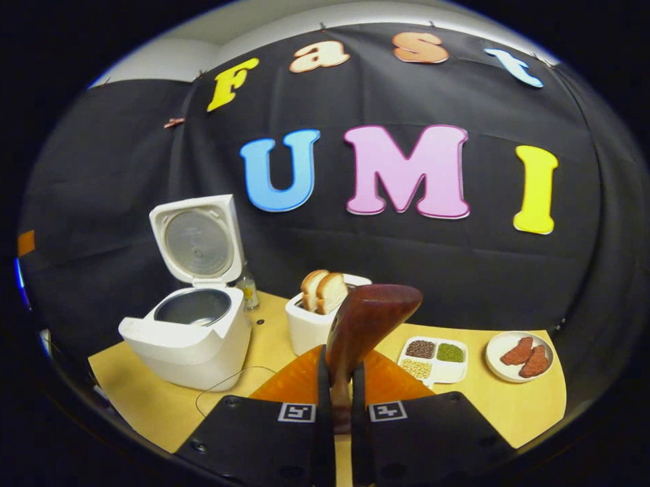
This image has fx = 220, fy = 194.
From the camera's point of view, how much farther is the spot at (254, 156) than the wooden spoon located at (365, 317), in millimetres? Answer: 642 mm
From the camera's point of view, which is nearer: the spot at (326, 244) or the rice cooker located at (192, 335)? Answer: the rice cooker located at (192, 335)
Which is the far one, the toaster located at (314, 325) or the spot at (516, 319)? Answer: the spot at (516, 319)
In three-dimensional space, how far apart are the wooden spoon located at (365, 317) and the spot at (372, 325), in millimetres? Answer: 6 mm
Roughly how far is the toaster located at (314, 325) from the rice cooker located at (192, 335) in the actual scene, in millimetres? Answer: 219 mm
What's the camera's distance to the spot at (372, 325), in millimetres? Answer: 80 mm
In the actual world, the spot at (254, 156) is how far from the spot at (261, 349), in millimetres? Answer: 720 mm
